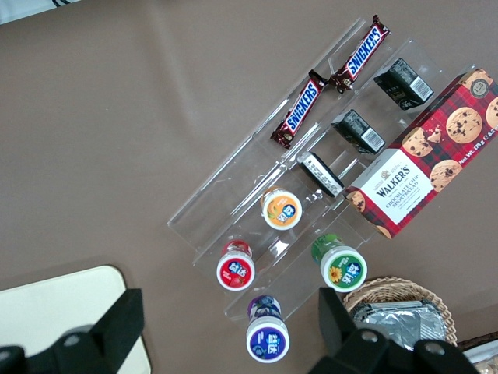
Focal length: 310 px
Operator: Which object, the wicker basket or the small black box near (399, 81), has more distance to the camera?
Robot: The wicker basket
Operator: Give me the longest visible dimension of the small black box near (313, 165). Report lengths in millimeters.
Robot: 78 millimetres
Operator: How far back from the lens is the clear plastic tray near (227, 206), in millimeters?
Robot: 581 millimetres
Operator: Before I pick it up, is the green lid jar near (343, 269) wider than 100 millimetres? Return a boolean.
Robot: False
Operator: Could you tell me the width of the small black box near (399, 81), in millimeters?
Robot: 72 millimetres
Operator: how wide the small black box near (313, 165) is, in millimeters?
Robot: 26 millimetres
